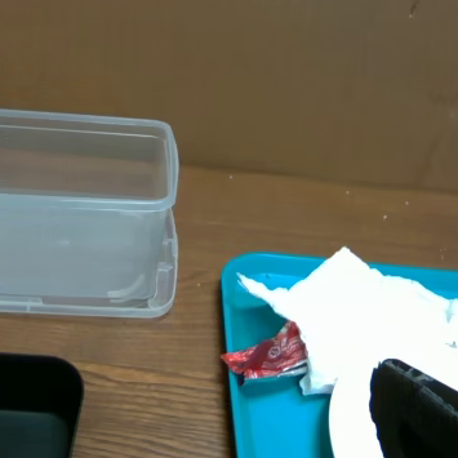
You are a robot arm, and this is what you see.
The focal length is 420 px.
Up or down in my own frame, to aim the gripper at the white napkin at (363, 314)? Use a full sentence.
In the gripper's own frame, pointing straight at the white napkin at (363, 314) requires the gripper to move down.
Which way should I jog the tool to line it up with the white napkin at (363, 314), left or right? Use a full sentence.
To center on the white napkin at (363, 314), the arm must translate right.
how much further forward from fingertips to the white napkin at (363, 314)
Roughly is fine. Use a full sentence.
In the gripper's forward direction, the gap from the tips to the white napkin at (363, 314) measures 199mm.
